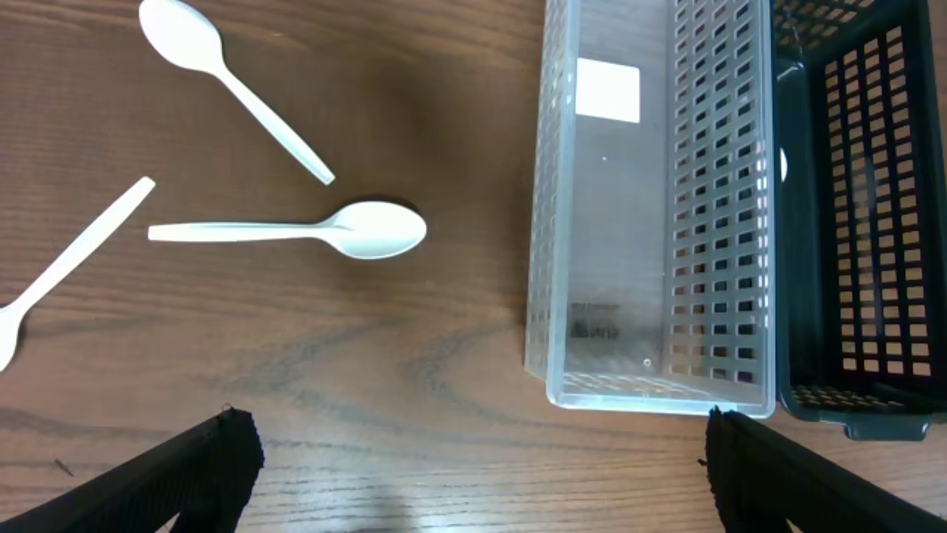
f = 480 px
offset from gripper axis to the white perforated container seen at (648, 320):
Right 12.3 centimeters, down 11.4 centimeters
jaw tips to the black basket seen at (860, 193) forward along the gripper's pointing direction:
26.7 centimeters
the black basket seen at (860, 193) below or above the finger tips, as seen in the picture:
Above
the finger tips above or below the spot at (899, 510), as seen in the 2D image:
Above
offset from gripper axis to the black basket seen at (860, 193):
Right 28.1 centimeters, down 3.3 centimeters
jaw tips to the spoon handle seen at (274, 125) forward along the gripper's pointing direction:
24.9 centimeters
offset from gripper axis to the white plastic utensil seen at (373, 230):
Left 6.6 centimeters, down 4.3 centimeters
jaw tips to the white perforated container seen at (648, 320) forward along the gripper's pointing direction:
22.2 centimeters
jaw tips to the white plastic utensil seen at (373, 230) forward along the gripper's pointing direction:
21.7 centimeters
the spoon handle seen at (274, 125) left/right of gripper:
Left
